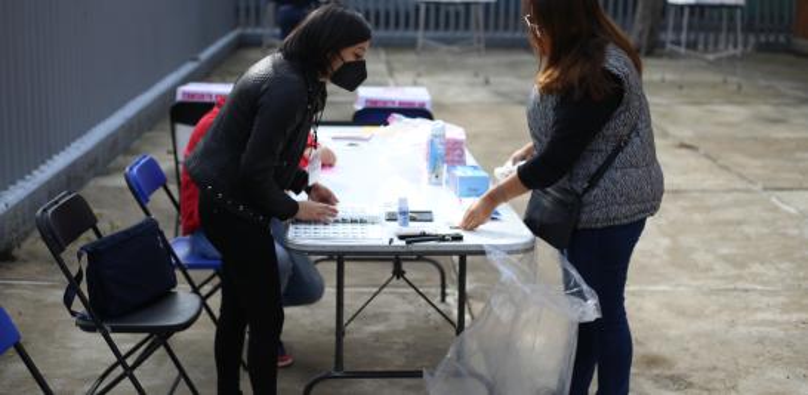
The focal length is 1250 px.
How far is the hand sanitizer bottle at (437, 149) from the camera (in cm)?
490.2
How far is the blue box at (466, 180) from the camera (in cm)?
467.2
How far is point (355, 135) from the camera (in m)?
5.93
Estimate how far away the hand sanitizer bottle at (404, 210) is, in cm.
423.8
